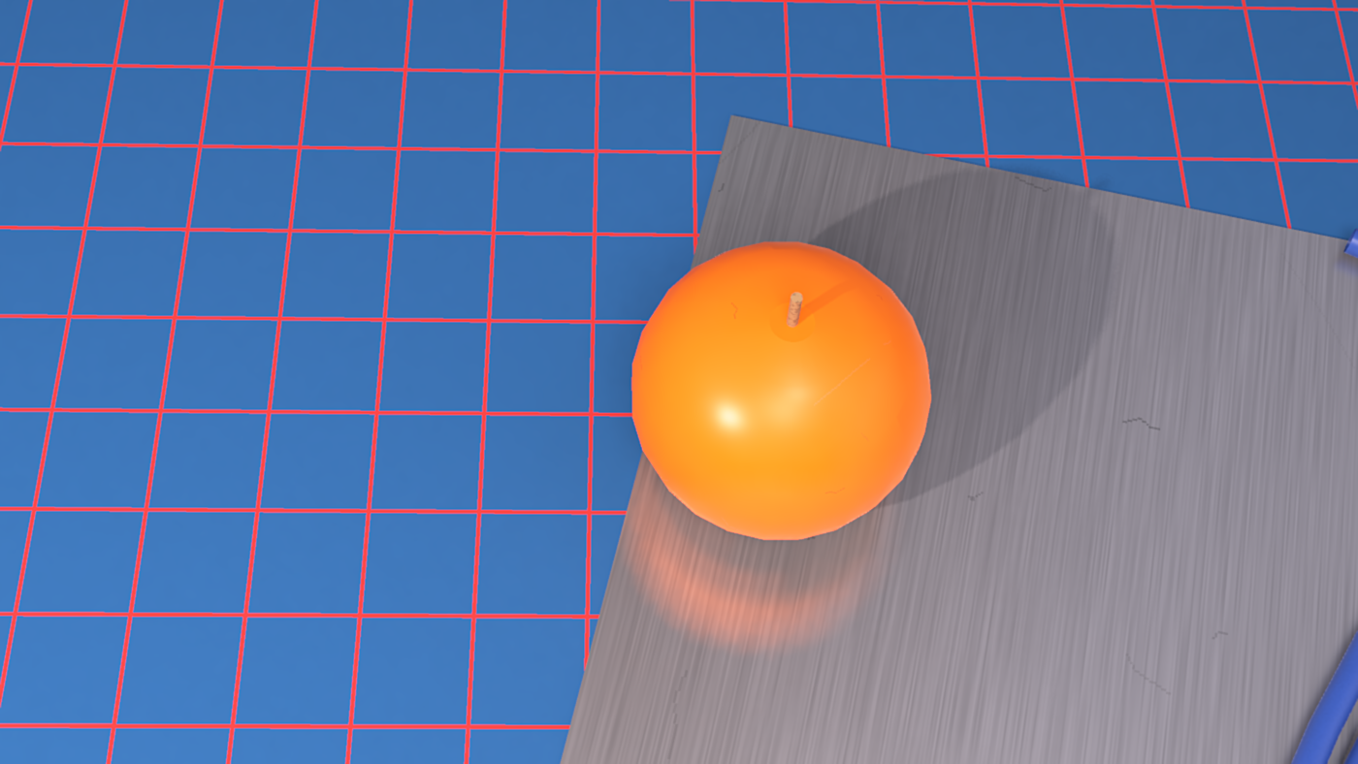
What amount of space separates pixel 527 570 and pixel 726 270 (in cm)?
8.7

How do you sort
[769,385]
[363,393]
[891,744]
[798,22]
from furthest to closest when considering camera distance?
[798,22], [363,393], [891,744], [769,385]

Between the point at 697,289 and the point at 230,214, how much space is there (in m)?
0.141

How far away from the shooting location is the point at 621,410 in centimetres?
42.3

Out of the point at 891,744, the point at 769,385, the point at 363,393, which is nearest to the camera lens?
the point at 769,385

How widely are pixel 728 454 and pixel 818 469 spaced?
1.9 centimetres

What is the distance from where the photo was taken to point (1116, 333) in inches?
17.17

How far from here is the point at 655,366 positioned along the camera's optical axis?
0.373 meters

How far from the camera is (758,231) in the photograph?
44.7 centimetres

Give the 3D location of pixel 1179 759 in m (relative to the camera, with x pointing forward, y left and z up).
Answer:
(0.385, -0.111, -0.084)

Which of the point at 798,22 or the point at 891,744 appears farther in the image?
the point at 798,22

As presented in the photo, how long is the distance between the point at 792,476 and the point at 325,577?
0.377 ft

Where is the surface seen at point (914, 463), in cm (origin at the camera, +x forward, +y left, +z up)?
(41.7, -5.7, -2.0)

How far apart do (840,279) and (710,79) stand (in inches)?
4.66

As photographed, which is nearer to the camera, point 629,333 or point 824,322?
point 824,322

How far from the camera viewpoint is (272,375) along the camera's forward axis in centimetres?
42.4

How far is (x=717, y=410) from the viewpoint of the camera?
14.22 inches

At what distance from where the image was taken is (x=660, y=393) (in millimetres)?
371

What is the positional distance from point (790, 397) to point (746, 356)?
0.041 ft

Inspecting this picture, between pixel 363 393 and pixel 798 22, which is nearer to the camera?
pixel 363 393

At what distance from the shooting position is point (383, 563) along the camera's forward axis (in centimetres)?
40.2

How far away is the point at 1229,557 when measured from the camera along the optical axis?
40.9 centimetres

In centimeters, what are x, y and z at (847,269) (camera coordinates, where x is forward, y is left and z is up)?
(37.6, -3.7, 2.5)
